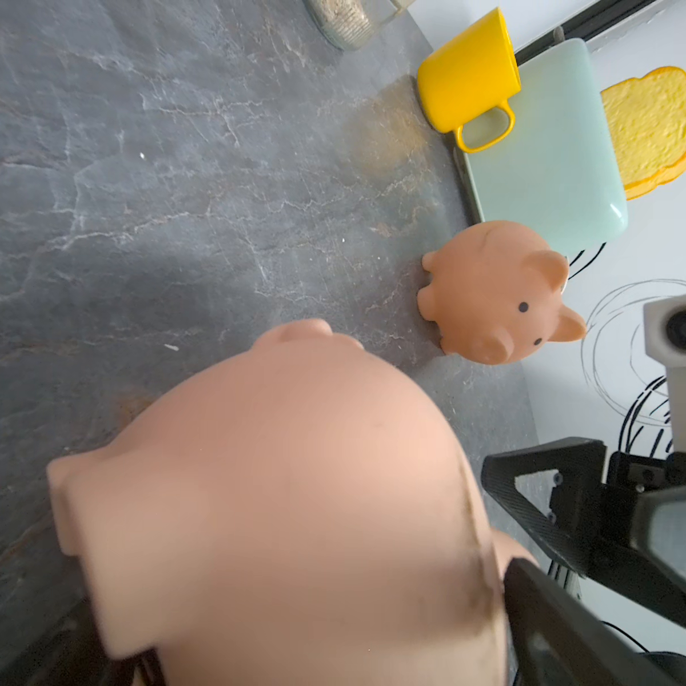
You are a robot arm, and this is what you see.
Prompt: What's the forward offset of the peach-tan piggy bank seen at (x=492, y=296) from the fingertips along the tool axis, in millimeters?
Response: 212 mm

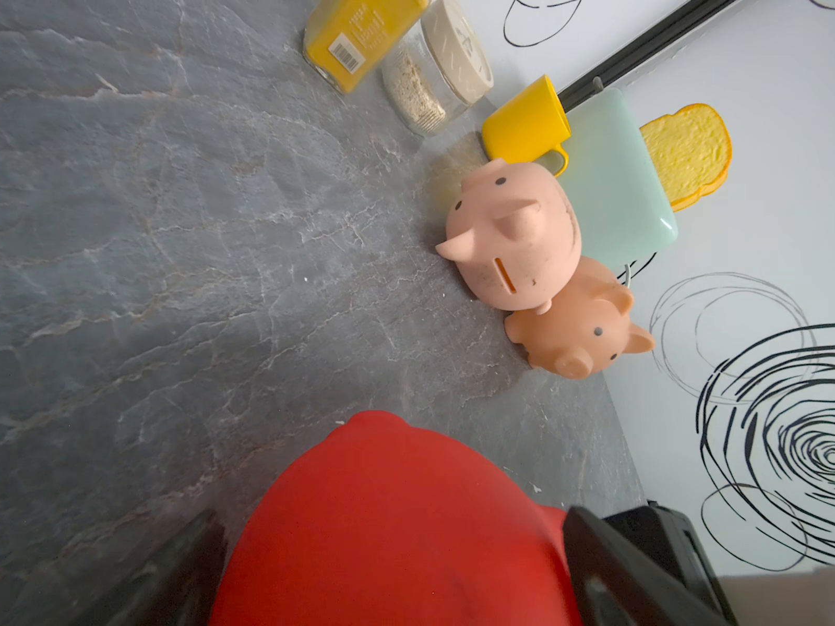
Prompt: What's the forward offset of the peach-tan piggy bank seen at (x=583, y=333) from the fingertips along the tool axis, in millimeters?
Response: 206 mm

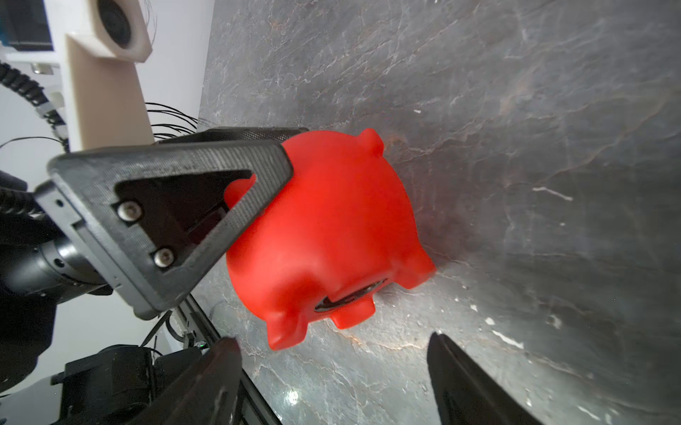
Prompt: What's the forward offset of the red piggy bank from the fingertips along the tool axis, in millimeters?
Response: 19 mm

